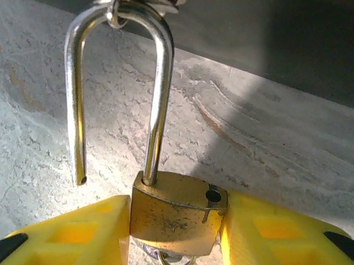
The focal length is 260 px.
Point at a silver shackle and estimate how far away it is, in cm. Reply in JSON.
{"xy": [159, 101], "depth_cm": 7.3}
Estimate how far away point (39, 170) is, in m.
0.124
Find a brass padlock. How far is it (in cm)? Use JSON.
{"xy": [175, 210], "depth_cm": 8.0}
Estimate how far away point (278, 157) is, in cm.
9.5
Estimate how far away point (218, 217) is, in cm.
8.1
